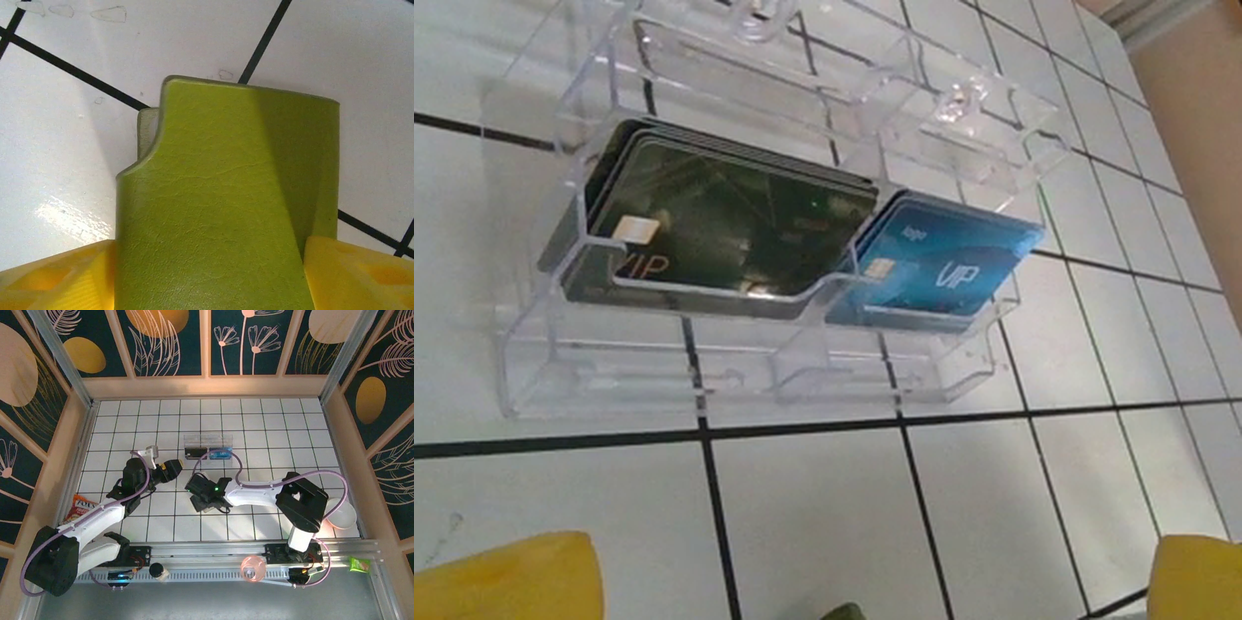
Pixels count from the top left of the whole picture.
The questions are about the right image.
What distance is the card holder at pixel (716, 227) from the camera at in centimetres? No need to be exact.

22 centimetres.

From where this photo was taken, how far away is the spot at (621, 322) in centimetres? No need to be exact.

26 centimetres.

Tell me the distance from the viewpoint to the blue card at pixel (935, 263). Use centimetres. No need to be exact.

29 centimetres.

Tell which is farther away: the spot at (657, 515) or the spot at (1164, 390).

The spot at (1164, 390).

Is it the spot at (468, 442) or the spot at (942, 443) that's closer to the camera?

The spot at (468, 442).

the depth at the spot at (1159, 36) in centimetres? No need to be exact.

81 centimetres.

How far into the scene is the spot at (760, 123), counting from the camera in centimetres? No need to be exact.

34 centimetres.

